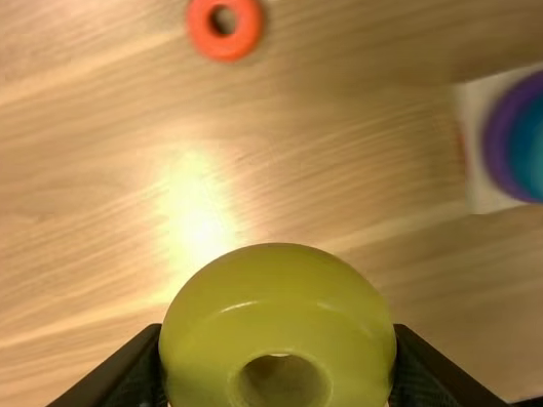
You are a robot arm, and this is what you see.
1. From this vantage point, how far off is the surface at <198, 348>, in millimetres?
70mm
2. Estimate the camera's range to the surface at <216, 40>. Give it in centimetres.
22.4cm
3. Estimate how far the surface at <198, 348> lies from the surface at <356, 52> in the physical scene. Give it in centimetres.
22.0cm
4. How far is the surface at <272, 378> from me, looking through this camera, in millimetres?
82mm
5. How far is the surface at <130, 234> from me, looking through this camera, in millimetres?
279mm
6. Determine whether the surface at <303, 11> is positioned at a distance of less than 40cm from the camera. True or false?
true
